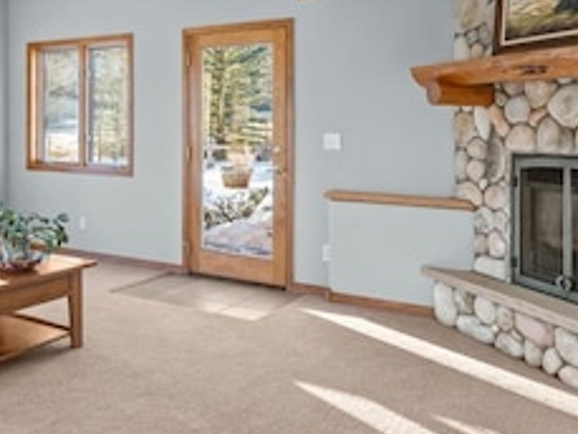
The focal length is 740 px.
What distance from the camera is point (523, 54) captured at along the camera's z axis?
4143 mm

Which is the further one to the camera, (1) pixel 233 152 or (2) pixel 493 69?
(1) pixel 233 152

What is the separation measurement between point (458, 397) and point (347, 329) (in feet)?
3.80

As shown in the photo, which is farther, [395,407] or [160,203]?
[160,203]

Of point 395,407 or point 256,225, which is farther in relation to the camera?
point 256,225

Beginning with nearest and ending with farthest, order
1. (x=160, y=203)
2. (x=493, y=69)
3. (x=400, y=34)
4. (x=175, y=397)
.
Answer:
(x=175, y=397) → (x=493, y=69) → (x=400, y=34) → (x=160, y=203)

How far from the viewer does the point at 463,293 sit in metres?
5.07

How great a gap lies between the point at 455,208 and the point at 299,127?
1307mm

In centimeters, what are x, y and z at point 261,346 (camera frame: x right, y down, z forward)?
(-20, 74, 454)

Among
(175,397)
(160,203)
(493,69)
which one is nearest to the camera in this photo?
(175,397)

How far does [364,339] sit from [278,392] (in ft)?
3.69

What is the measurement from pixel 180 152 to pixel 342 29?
5.69ft

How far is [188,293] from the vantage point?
5758mm

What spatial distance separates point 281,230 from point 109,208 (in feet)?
5.70

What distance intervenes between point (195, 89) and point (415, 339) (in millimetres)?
2702

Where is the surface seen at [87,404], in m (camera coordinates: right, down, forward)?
(-0.93, 0.86, 3.43)

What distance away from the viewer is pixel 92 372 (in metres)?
3.84

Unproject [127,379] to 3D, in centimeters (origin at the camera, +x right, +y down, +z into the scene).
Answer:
(-82, 81, 378)

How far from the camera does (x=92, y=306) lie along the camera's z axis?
16.9ft

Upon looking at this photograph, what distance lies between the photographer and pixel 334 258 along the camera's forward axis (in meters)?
5.72

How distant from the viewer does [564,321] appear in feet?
13.7

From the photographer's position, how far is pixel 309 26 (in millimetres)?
5764

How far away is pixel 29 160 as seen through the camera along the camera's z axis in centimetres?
719
